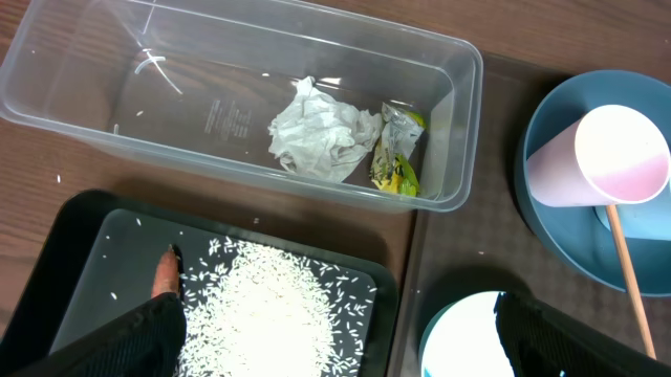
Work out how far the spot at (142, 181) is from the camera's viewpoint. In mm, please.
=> Maybe 308 mm.
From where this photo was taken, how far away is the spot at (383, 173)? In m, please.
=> Close to 0.292 m.
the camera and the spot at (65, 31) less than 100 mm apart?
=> no
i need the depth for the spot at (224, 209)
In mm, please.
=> It's 308 mm away.
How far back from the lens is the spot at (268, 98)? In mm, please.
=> It's roughly 332 mm from the lens.
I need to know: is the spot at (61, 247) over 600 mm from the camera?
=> no
